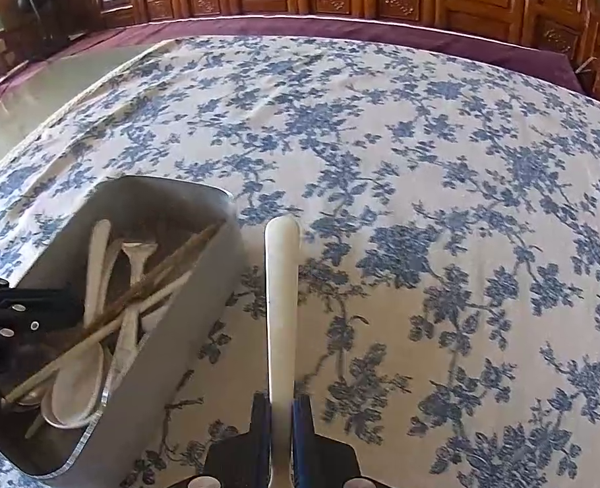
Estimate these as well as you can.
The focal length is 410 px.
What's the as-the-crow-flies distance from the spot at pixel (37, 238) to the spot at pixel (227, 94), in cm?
29.4

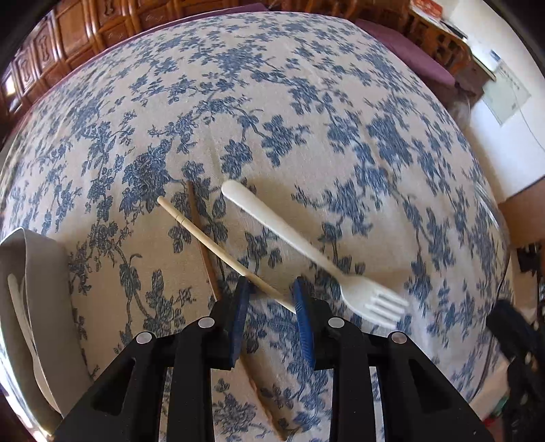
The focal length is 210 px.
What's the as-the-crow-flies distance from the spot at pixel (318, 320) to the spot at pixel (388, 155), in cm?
16.5

